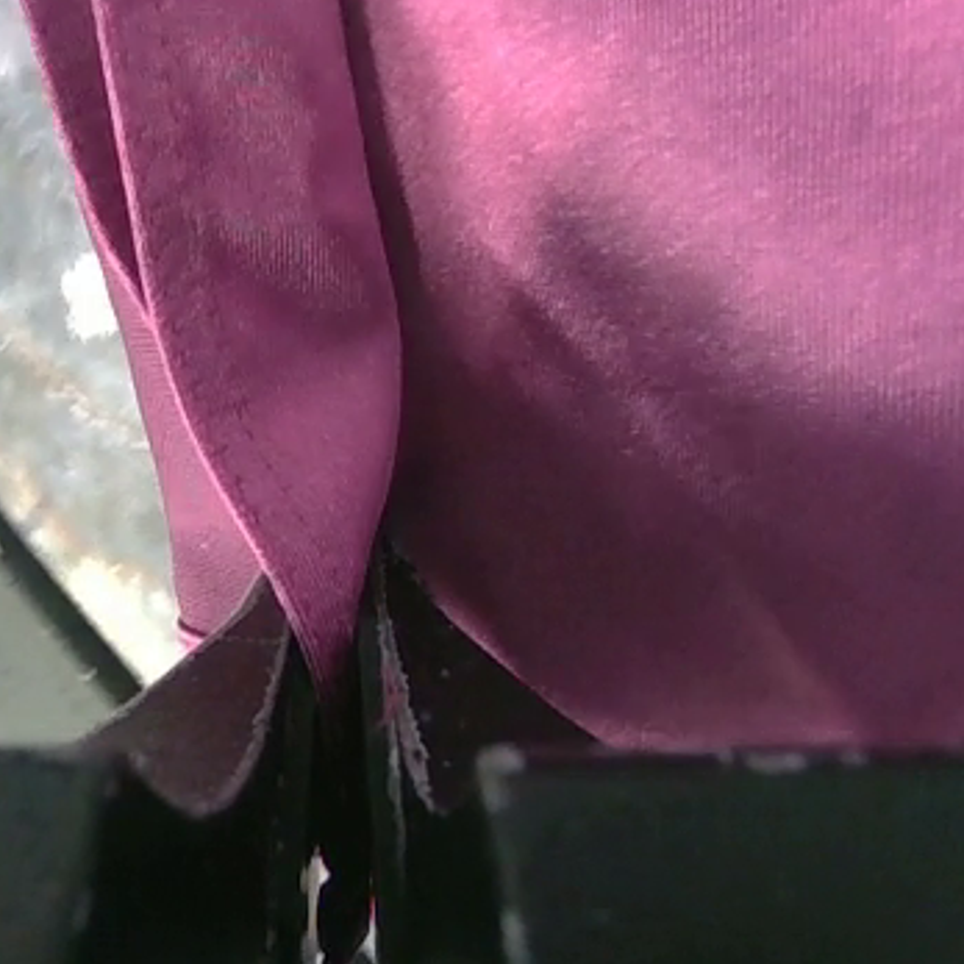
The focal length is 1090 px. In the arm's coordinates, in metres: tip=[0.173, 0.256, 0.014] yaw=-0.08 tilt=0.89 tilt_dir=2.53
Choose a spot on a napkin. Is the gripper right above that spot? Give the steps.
Napkin: pixel (809, 231)
Where the gripper would land: (382, 532)
Error right in the image ≈ 0.054 m
Error up in the image ≈ 0.056 m
Image right, in the arm's axes = (cos(yaw), sin(yaw)) = (cos(-0.08), sin(-0.08)) = (0.997, -0.080)
Image up, in the arm's axes = (-sin(yaw), cos(yaw)) = (0.080, 0.997)
Move = error right · image right + error up · image up = 0.054 · (0.997, -0.080) + 0.056 · (0.080, 0.997) = (0.058, 0.052) m
Target = tip + move = (0.173, 0.256) + (0.058, 0.052) = (0.231, 0.308) m
Length of the move = √(0.058² + 0.052²) = 0.078 m
Lined up (within 0.02 m)? 0.078 ≥ 0.02, so no
